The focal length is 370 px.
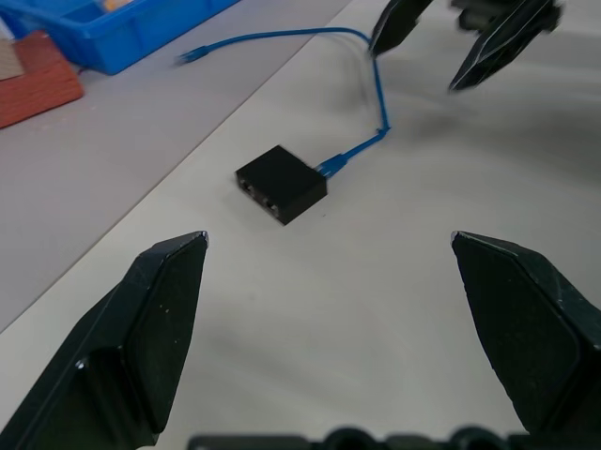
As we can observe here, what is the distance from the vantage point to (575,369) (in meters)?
0.060

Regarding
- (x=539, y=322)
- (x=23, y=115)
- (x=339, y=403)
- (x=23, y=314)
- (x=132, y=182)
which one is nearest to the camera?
(x=539, y=322)

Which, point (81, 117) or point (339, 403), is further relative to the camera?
point (81, 117)

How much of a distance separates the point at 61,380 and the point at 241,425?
134mm

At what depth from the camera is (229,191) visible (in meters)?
0.286

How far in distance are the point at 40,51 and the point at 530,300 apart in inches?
19.74

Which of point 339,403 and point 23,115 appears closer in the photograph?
point 339,403

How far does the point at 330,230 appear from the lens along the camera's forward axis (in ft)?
0.832

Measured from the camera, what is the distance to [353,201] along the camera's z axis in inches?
10.52

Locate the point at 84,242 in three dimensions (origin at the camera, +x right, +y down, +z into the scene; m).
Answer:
(-0.156, 0.012, 0.268)

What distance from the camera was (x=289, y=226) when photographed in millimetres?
259

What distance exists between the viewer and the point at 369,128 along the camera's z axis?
31.2cm

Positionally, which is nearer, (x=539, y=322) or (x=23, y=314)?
(x=539, y=322)

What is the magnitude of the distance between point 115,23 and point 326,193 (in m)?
0.305

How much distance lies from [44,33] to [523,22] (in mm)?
491

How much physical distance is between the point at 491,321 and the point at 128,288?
0.077 m

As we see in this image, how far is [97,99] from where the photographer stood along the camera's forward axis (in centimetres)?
39.4

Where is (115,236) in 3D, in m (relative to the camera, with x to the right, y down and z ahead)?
(-0.134, 0.008, 0.269)

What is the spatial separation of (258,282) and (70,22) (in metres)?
0.371

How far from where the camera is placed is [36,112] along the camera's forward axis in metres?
0.378

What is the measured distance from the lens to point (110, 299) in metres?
0.066

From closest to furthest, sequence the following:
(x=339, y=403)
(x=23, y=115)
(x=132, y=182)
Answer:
1. (x=339, y=403)
2. (x=132, y=182)
3. (x=23, y=115)

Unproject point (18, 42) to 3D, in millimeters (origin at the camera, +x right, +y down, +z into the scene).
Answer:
(-314, -205, 411)
